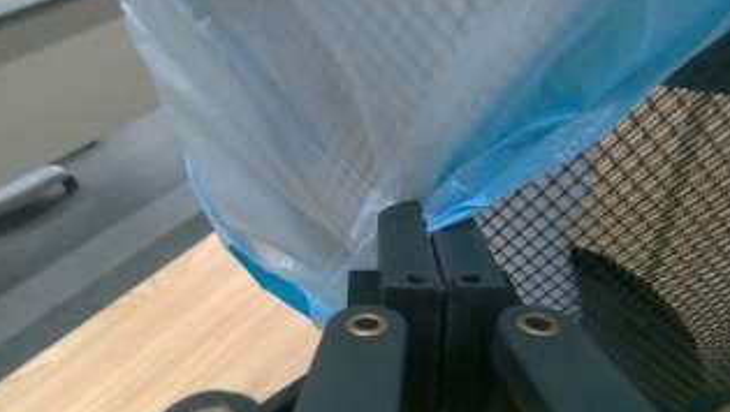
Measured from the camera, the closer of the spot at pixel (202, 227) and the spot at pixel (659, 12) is the spot at pixel (659, 12).
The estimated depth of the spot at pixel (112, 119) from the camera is four feet.
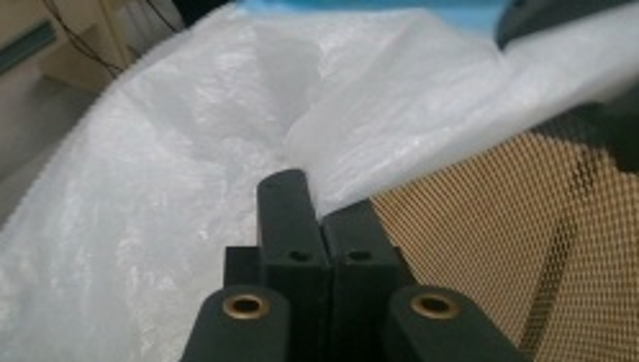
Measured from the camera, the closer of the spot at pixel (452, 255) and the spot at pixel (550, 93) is the spot at pixel (550, 93).
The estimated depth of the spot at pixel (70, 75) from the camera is six feet.
